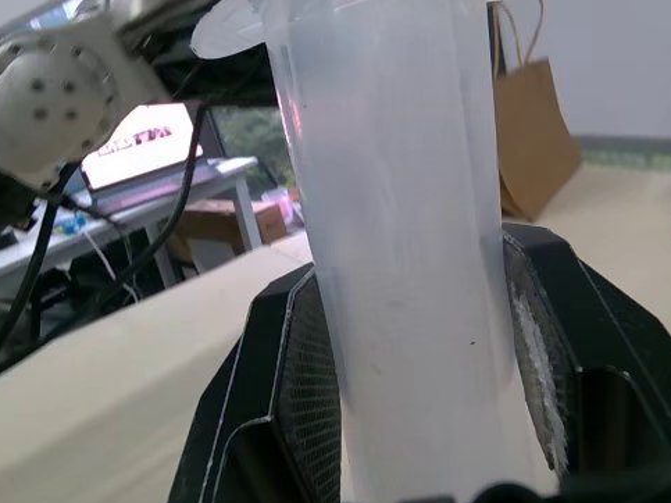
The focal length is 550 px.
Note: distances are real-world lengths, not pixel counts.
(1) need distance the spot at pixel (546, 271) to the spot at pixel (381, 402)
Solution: 3.6 centimetres
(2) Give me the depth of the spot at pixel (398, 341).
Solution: 8.9 centimetres
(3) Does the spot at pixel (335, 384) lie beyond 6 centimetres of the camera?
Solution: yes
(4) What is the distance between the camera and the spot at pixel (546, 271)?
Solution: 7.7 centimetres
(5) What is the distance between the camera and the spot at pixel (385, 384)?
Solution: 9.2 centimetres
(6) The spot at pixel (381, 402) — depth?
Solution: 9.4 centimetres
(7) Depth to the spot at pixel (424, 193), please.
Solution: 8.2 centimetres
